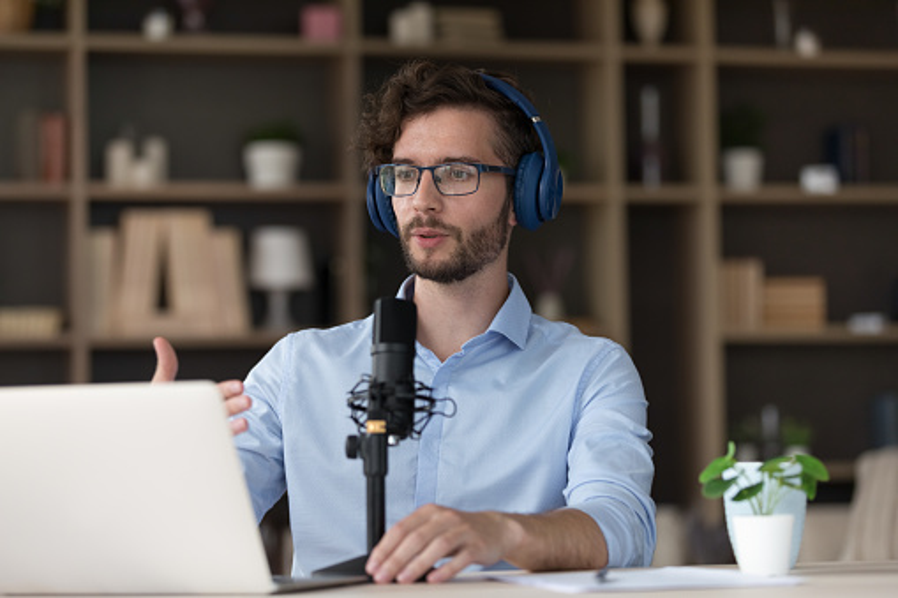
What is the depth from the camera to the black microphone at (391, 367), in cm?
149.6
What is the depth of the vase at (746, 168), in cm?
473.0
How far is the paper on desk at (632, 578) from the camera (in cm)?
144.1
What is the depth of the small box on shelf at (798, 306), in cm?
478.9
